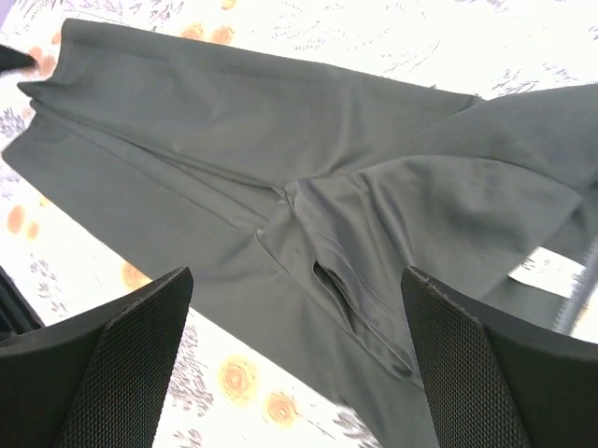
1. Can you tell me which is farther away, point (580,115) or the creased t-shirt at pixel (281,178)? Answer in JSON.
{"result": "creased t-shirt at pixel (281,178)"}
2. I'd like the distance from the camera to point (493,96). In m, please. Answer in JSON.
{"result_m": 0.240}
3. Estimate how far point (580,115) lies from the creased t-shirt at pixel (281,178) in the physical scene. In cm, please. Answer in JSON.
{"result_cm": 20.1}
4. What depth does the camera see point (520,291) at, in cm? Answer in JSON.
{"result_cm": 21.6}
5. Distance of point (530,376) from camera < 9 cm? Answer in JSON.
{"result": true}
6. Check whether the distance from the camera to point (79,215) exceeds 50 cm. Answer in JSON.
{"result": false}
